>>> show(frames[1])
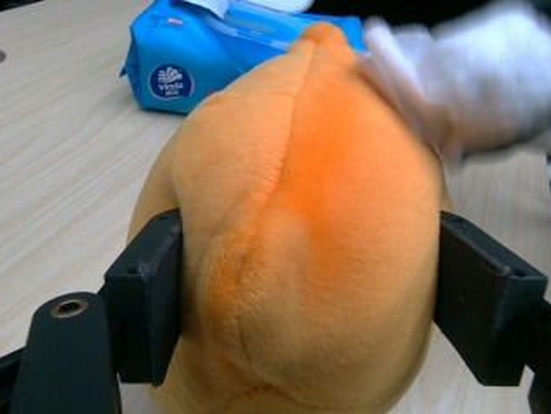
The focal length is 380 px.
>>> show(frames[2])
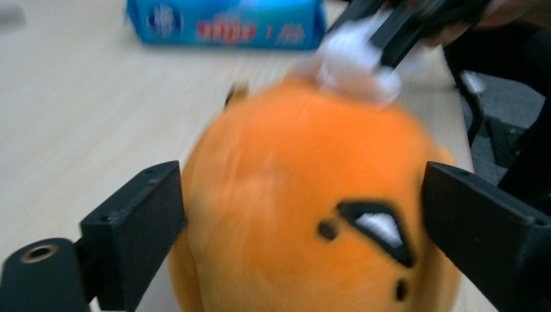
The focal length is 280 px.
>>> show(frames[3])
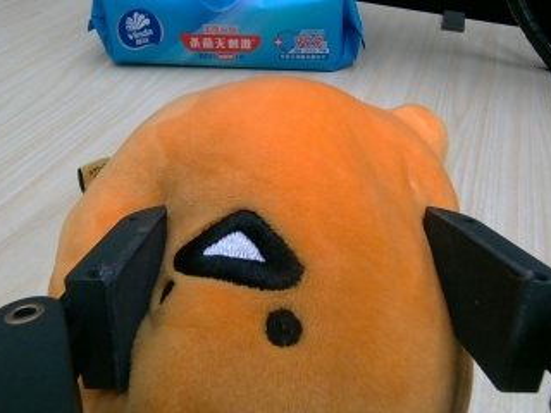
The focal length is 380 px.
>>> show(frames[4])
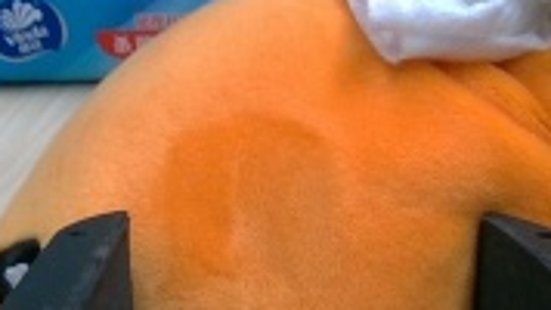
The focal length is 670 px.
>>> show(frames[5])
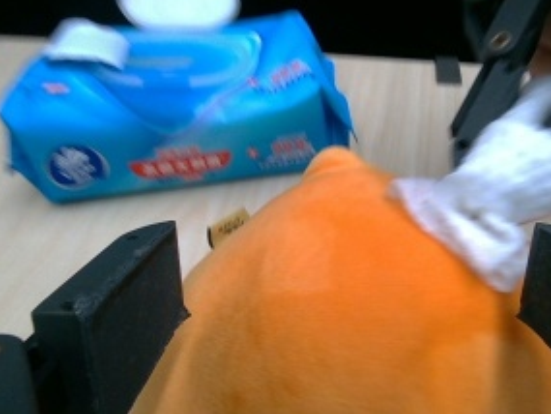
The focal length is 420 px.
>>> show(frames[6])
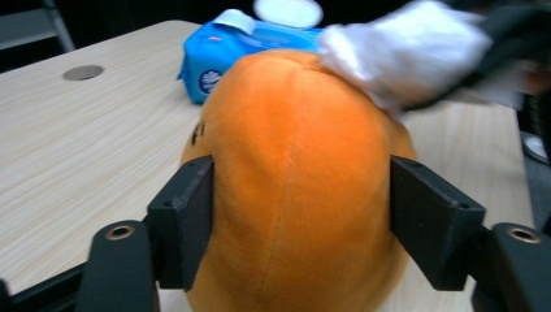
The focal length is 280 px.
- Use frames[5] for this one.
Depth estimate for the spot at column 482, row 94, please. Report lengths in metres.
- 0.116 metres.
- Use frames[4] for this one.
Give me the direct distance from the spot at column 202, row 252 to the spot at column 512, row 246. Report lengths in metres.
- 0.041 metres.
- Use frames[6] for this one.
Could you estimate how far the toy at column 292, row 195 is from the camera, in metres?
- 0.078 metres.
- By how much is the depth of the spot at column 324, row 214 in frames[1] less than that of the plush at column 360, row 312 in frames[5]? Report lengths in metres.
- 0.022 metres.
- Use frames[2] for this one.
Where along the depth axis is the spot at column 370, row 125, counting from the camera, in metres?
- 0.103 metres.
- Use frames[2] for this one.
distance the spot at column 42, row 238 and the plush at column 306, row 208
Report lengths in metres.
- 0.165 metres.
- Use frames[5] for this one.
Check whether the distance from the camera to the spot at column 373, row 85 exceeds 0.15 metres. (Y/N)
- Y.
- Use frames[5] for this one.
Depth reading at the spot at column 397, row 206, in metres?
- 0.115 metres.
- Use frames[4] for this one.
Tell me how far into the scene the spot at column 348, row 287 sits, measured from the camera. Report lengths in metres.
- 0.090 metres.
